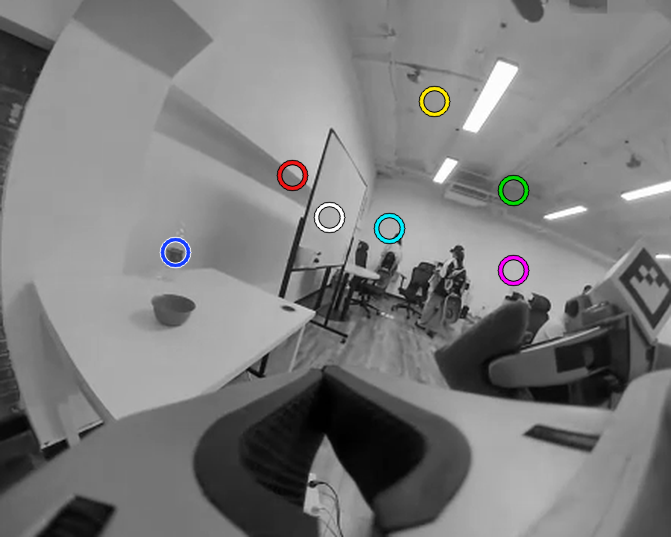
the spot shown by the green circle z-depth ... 4.1 meters
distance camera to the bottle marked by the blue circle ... 0.8 meters
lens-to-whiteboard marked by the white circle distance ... 1.7 meters
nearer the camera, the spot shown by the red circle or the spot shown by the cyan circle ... the spot shown by the red circle
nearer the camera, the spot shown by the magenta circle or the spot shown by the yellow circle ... the spot shown by the yellow circle
